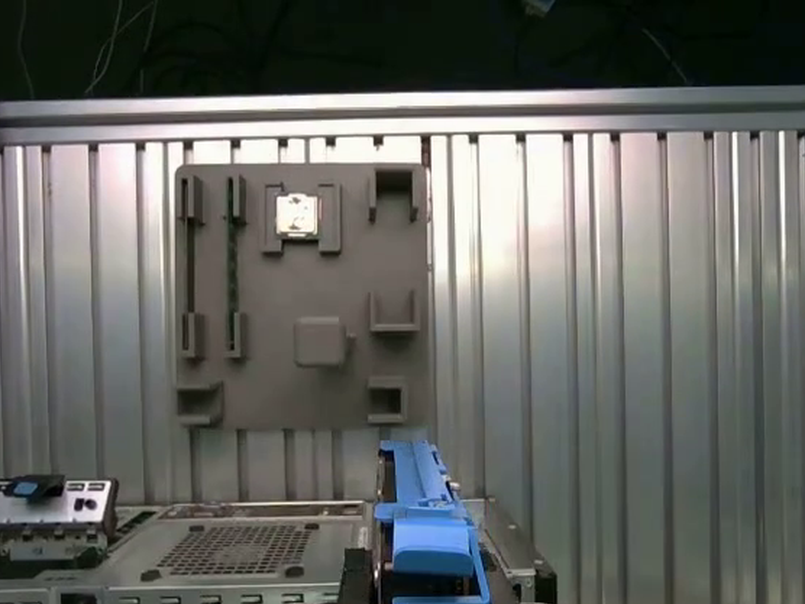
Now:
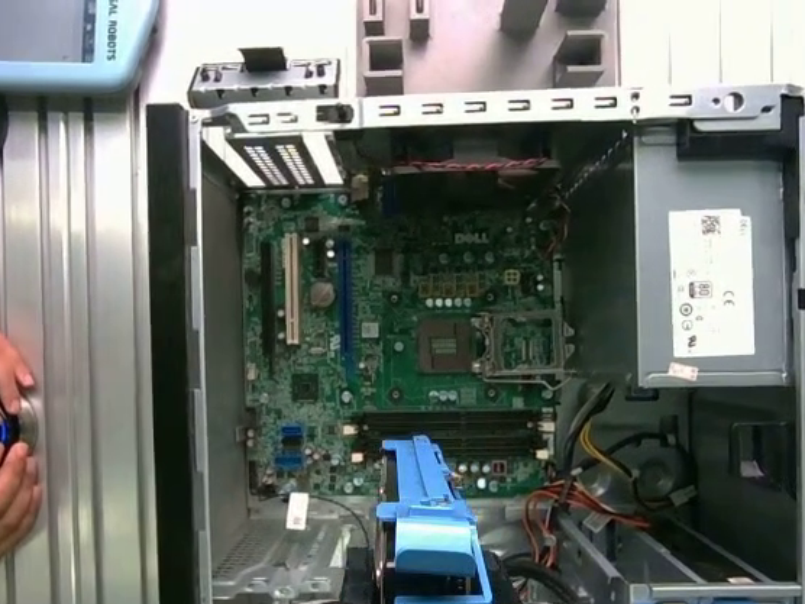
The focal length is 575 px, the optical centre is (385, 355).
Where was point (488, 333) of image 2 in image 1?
out of view
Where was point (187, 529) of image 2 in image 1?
out of view
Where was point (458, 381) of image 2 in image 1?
out of view
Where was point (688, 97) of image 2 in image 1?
hidden
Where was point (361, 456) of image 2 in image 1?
out of view
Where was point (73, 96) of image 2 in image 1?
out of view
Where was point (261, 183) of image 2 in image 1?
hidden
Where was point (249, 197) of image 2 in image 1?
hidden
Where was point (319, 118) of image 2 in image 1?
out of view
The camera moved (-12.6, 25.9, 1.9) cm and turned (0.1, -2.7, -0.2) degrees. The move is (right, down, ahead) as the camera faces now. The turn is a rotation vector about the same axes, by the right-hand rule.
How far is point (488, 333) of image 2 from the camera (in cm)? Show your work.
In image 1: out of view, so can't triangulate
Depth by eye ≈ 44.3 cm
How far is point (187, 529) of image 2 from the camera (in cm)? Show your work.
In image 1: out of view, so can't triangulate
Depth by eye ≈ 30.1 cm
